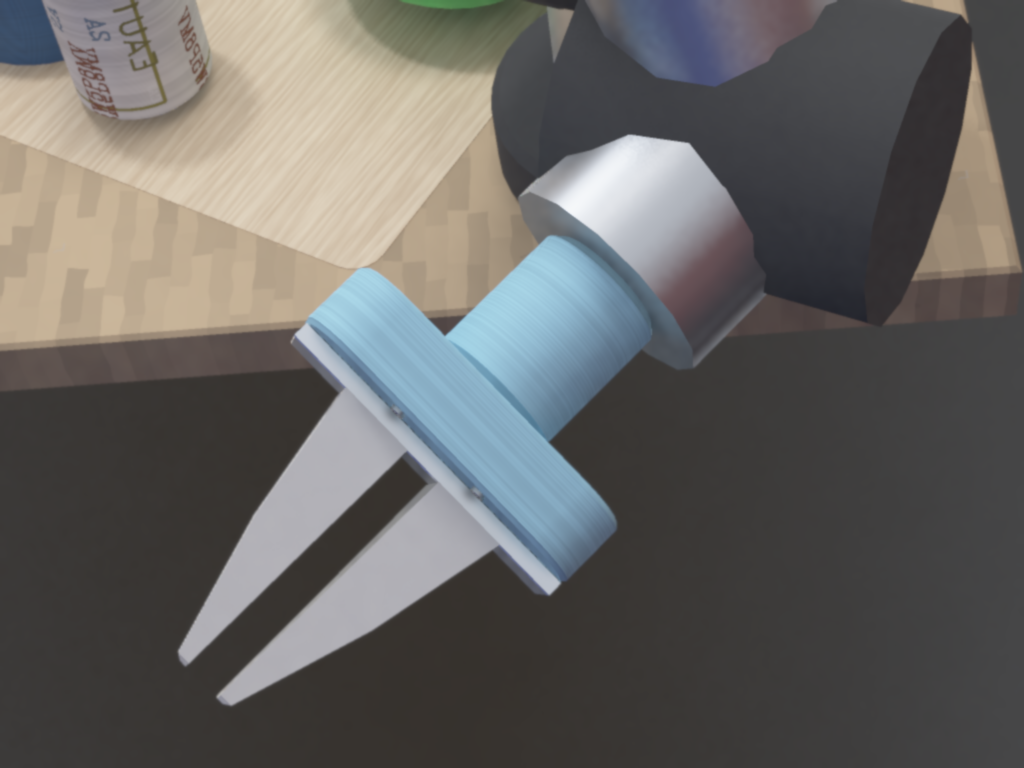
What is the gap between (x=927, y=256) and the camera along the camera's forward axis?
799 mm

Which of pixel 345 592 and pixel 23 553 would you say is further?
pixel 23 553

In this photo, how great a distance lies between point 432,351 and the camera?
607 millimetres

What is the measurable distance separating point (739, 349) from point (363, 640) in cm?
38.5

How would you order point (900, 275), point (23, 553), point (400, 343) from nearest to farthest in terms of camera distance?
point (400, 343) → point (900, 275) → point (23, 553)

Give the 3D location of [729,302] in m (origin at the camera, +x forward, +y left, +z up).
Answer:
(0.626, -0.066, 0.025)

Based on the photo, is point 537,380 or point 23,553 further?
point 23,553

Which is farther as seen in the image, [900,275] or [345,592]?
[900,275]

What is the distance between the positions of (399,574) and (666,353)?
0.112m

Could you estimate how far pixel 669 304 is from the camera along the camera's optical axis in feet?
2.008

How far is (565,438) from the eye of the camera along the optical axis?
160.9 centimetres

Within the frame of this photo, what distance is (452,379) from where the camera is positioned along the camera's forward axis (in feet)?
1.994

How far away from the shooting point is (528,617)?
4.962 feet

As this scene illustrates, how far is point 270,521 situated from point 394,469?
0.996 meters

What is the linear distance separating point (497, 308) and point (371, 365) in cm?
4.5

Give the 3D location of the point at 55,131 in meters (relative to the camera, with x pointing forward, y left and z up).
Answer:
(0.894, 0.198, 0.109)

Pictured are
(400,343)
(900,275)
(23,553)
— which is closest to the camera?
(400,343)

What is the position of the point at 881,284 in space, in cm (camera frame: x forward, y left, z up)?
(63.3, -11.3, 3.1)

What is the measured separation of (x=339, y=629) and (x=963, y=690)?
2.992 feet

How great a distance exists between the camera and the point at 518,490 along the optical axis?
60.8 cm

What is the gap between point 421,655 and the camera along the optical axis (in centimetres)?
150.2

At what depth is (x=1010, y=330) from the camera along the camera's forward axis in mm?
1628

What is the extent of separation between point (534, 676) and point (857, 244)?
91.7 centimetres
